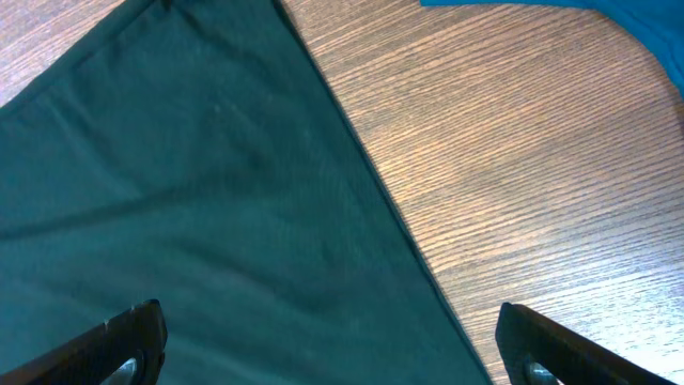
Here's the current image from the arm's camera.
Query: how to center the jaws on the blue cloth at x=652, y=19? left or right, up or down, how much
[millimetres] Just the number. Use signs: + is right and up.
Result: (+164, +78)
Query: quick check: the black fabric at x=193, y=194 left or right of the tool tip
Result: left
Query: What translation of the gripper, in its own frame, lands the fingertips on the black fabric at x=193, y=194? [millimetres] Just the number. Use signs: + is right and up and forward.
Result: (-107, -35, +156)
